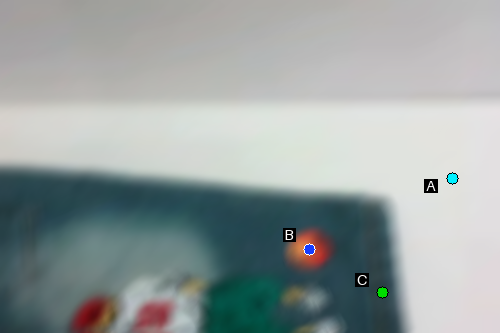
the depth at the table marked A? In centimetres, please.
Approximately 40.6 cm.
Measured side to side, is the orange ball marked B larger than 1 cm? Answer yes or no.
Yes
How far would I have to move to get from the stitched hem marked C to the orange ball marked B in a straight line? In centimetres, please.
Straight line: 5.5 cm.
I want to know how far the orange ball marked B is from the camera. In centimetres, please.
It's about 36.2 cm away.
